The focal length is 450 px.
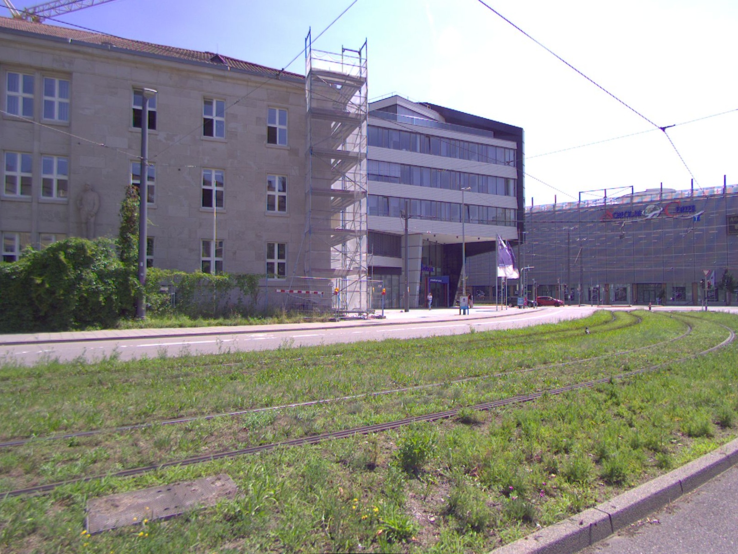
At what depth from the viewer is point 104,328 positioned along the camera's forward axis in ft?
51.7

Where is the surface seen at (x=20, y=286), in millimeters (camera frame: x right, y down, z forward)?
(-12028, 320, 15504)

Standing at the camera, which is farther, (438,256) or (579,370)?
(438,256)

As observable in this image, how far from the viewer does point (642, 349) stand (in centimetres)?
1154

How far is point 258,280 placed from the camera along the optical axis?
77.4 ft

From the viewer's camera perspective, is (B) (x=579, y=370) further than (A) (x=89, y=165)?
No

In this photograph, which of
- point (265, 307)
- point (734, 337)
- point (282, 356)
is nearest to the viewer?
point (282, 356)

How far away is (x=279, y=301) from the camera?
944 inches

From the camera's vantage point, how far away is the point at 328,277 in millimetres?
23373

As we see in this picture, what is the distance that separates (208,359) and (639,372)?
8.09 metres

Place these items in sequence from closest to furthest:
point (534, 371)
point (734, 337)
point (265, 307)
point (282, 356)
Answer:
point (534, 371) < point (282, 356) < point (734, 337) < point (265, 307)

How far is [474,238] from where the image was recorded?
60.0 metres

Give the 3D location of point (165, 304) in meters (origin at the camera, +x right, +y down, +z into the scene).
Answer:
(-8.13, 1.03, 18.01)

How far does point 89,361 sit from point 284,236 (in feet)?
52.5

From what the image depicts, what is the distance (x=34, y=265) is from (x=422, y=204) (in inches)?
1640

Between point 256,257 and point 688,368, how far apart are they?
1962 cm

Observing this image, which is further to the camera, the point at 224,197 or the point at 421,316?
the point at 421,316

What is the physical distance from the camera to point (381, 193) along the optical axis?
50339 millimetres

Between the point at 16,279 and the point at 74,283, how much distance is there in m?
1.82

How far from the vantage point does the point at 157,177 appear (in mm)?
22041

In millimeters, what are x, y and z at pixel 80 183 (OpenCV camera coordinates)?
(-13361, -4181, 20846)

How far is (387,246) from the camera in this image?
51.9 m

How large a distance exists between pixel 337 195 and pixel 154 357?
20897 millimetres
